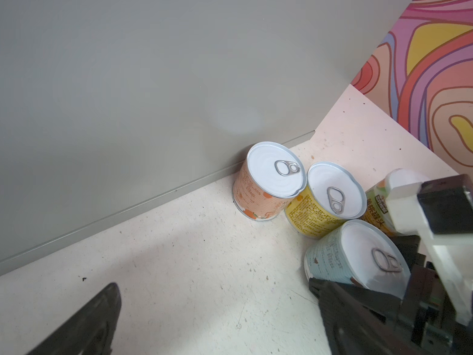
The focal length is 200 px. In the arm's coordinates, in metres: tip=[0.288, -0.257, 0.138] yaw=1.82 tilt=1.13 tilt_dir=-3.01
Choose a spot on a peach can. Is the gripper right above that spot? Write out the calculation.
Peach can: at (271, 179)
Going straight down, the gripper lands at: (186, 322)
Gap right in the image ≈ 0.078 m
Gap up in the image ≈ 0.123 m
Image right, in the arm's axes = (cos(yaw), sin(yaw)) = (cos(1.82), sin(1.82)) = (-0.247, 0.969)
Image up, in the arm's axes = (-sin(yaw), cos(yaw)) = (-0.969, -0.247)
Move = gap right × image right + gap up × image up = 0.078 × (-0.247, 0.969) + 0.123 × (-0.969, -0.247) = (-0.138, 0.045) m
Goal = tip + move = (0.288, -0.257) + (-0.138, 0.045) = (0.150, -0.212) m
Distance to move = √((-0.138)² + 0.045²) = 0.145 m
Lined up (within 0.02 m)? 0.145 ≥ 0.02, so no
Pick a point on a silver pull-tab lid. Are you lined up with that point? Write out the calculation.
Silver pull-tab lid: at (294, 168)
Going straight down, the gripper lands at: (186, 322)
Gap right in the image ≈ 0.110 m
Gap up in the image ≈ 0.142 m
Image right, in the arm's axes = (cos(yaw), sin(yaw)) = (cos(1.82), sin(1.82)) = (-0.247, 0.969)
Image up, in the arm's axes = (-sin(yaw), cos(yaw)) = (-0.969, -0.247)
Move = gap right × image right + gap up × image up = 0.110 × (-0.247, 0.969) + 0.142 × (-0.969, -0.247) = (-0.165, 0.072) m
Goal = tip + move = (0.288, -0.257) + (-0.165, 0.072) = (0.123, -0.185) m
Distance to move = √((-0.165)² + 0.072²) = 0.180 m
Lined up (within 0.02 m)? 0.180 ≥ 0.02, so no
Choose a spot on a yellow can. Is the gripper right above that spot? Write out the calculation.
Yellow can: at (330, 202)
Going straight down, the gripper lands at: (186, 322)
Gap right in the image ≈ 0.147 m
Gap up in the image ≈ 0.103 m
Image right, in the arm's axes = (cos(yaw), sin(yaw)) = (cos(1.82), sin(1.82)) = (-0.247, 0.969)
Image up, in the arm's axes = (-sin(yaw), cos(yaw)) = (-0.969, -0.247)
Move = gap right × image right + gap up × image up = 0.147 × (-0.247, 0.969) + 0.103 × (-0.969, -0.247) = (-0.136, 0.117) m
Goal = tip + move = (0.288, -0.257) + (-0.136, 0.117) = (0.152, -0.140) m
Distance to move = √((-0.136)² + 0.117²) = 0.179 m
Lined up (within 0.02 m)? 0.179 ≥ 0.02, so no
